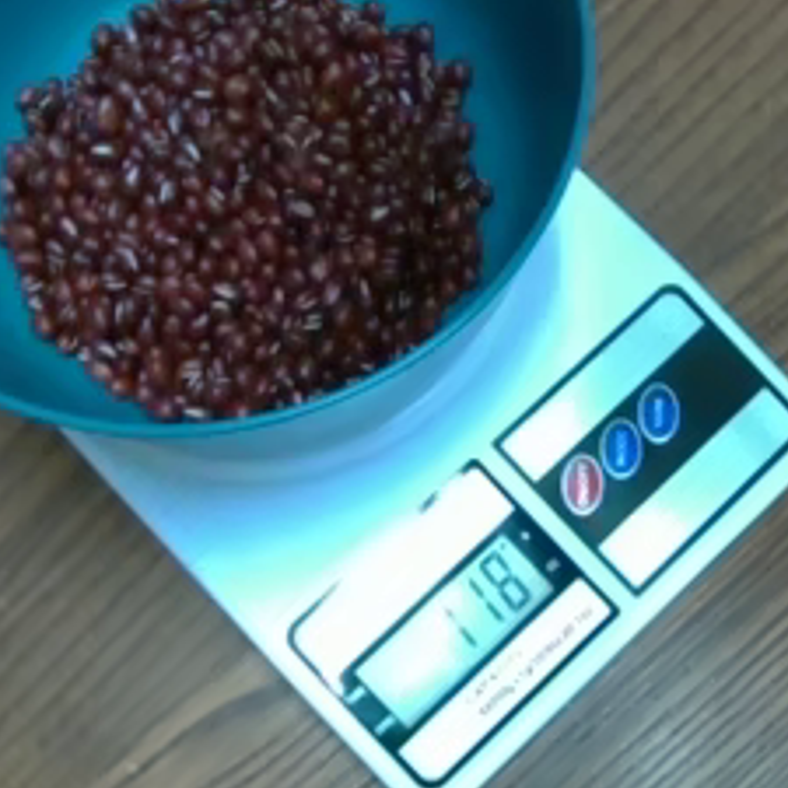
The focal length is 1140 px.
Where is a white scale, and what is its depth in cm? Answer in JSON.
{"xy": [443, 562], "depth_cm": 29.7}
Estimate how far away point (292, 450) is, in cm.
28.2
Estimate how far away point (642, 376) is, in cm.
30.8
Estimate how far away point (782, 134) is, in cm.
34.7
